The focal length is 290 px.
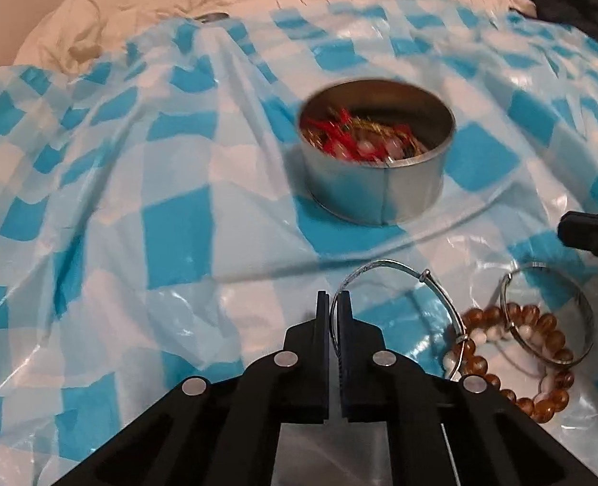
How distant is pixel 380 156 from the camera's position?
0.561 feet

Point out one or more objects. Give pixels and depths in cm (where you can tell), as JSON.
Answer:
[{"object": "checkered sheet", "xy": [138, 249], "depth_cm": 17.3}, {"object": "tin", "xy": [378, 197], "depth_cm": 15.5}, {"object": "silver bangle", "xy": [380, 271]}]

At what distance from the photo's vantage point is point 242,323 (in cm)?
15.0

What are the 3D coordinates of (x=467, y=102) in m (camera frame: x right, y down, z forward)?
(0.145, -0.122, 0.204)

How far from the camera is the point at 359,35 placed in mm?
314

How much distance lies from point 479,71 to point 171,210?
309 mm

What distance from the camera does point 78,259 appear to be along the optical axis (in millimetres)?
165

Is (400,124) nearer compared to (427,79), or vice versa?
(400,124)

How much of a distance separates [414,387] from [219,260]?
12.0cm

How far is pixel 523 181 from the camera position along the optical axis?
0.523 feet

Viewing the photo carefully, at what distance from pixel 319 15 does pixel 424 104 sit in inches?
16.55

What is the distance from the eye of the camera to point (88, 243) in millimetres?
168

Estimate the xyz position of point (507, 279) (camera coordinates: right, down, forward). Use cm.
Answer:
(11.9, 2.3, 13.8)

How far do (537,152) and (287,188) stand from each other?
21.2cm

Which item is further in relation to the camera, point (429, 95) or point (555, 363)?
point (429, 95)

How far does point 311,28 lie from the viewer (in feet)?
1.274

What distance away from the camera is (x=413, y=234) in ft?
0.535

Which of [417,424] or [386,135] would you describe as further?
[386,135]
